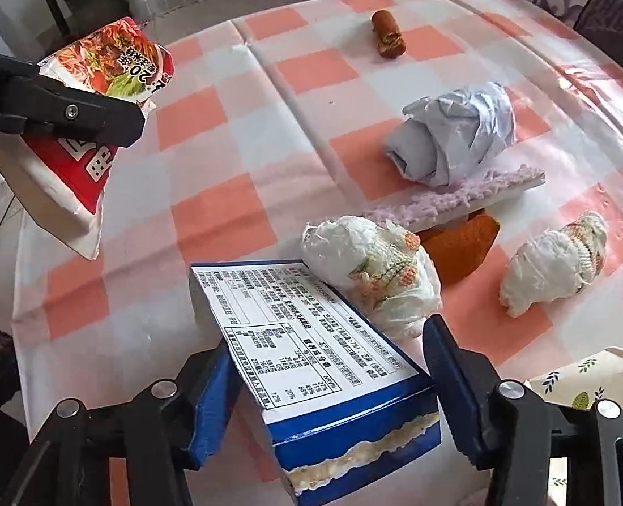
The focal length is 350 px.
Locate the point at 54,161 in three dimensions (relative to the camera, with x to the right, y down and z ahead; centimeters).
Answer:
(-9.8, -3.3, 10.2)

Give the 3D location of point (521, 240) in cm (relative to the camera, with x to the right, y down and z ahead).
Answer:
(12.1, -0.6, 17.6)

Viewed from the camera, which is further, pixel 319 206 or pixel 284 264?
pixel 319 206

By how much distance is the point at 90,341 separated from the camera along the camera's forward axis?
0.174 meters

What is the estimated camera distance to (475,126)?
16.6 cm

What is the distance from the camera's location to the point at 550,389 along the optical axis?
118mm

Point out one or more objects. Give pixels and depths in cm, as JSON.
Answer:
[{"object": "grey wad", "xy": [453, 132], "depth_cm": 16.6}, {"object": "desk", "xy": [226, 183], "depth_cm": 21.4}, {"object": "crumpled white paper ball", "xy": [369, 274], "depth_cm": 13.4}, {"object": "blue box", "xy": [323, 376], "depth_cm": 9.6}]

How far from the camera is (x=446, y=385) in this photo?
88mm

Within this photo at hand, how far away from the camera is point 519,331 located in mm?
153

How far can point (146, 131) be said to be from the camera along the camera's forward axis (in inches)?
9.81

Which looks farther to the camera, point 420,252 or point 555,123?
point 555,123

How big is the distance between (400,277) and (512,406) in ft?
0.246

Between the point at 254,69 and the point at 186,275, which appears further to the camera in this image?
the point at 254,69

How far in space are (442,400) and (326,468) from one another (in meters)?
0.039

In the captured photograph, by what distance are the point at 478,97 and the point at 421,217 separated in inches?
3.24

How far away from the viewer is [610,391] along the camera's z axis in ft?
0.336

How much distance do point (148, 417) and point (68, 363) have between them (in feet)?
0.511

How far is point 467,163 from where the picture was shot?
0.580 ft
